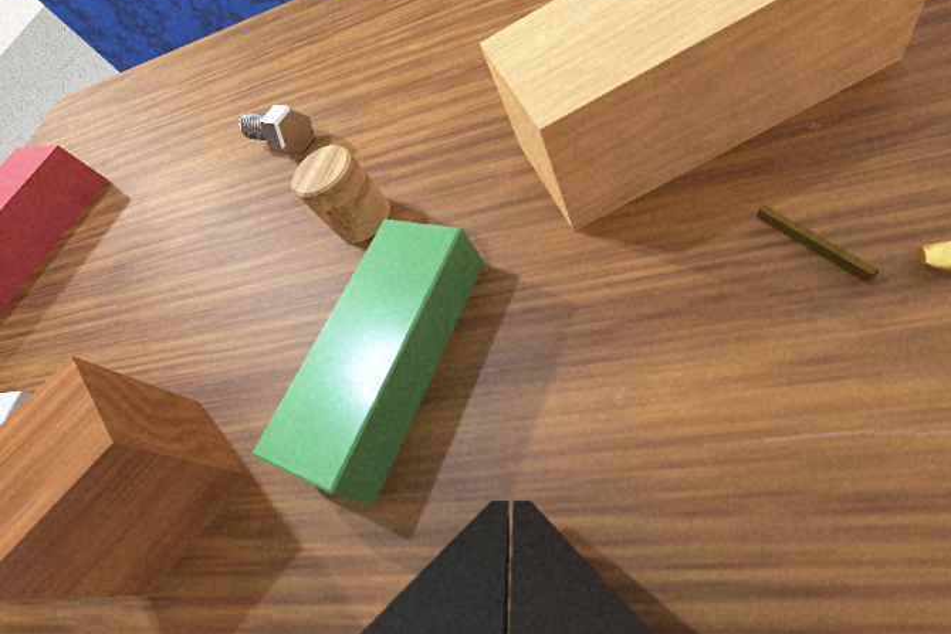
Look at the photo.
gripper lateral delta to the block at [374, 360] (cm; count right as positive) = -3.7
lateral and vertical TCP move to the cube at [105, 484] (cm; use signs: + is right and down) = [-9.8, -0.3]
fingertip plane to the block at [700, 53] (cm) = 4.0
required lateral move for the driver bit at [818, 244] = right
forward end effector travel left to the spot at pixel [706, 396] (cm) = 1.4
end effector tip to the cylinder distance (cm) = 11.8
range to the block at [39, 207] from gripper tips (cm) = 31.2
tool-frame planar end effector move to the bolt (cm; count right and down as positive) = [-10.5, -9.4]
